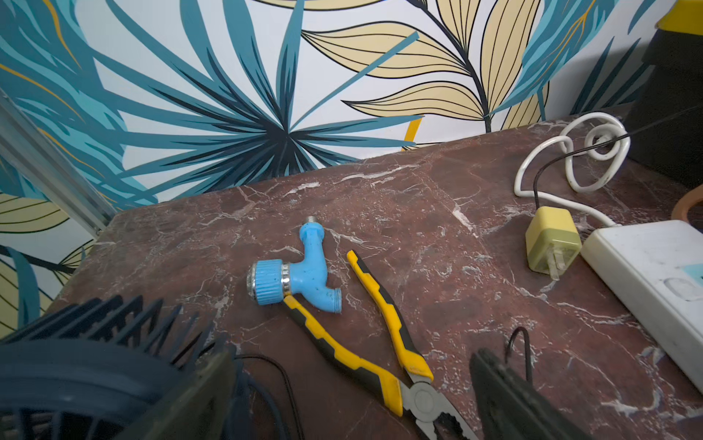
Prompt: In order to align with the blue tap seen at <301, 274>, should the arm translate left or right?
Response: It's left for the blue tap seen at <301, 274>.

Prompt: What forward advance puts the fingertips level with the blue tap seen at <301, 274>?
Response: That'd be 117 millimeters.

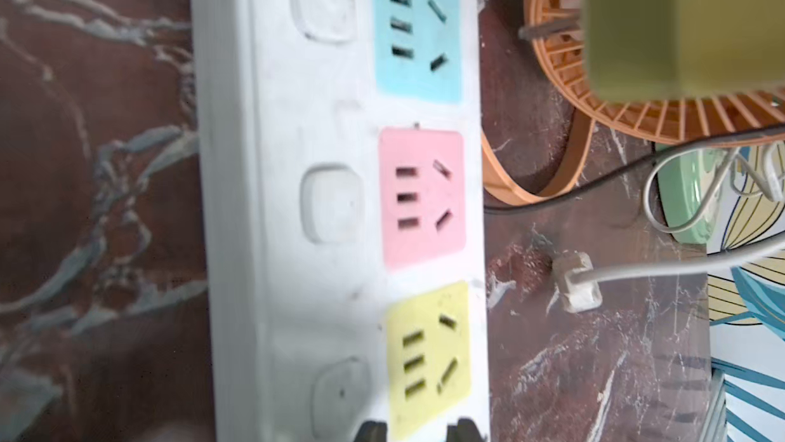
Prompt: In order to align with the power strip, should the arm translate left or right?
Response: It's left for the power strip.

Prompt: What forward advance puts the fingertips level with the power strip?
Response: That'd be 24 millimeters.

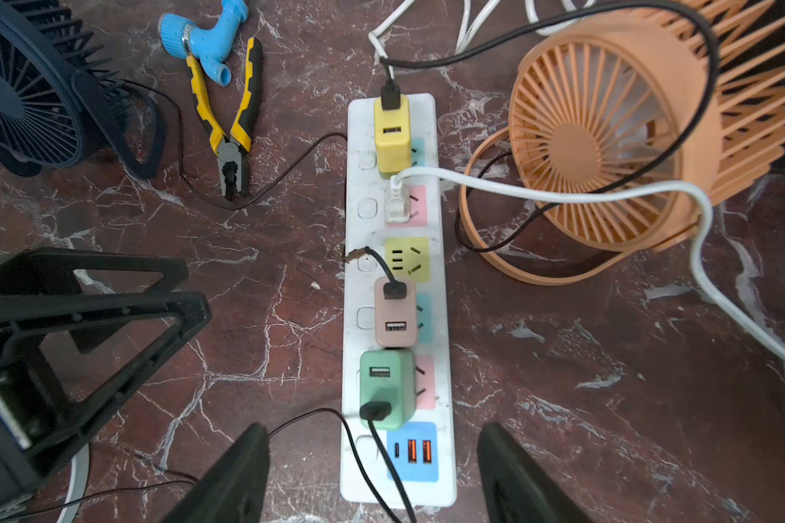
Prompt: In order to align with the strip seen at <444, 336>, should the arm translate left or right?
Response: It's right for the strip seen at <444, 336>.

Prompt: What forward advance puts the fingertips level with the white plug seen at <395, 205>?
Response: That'd be 163 millimeters.

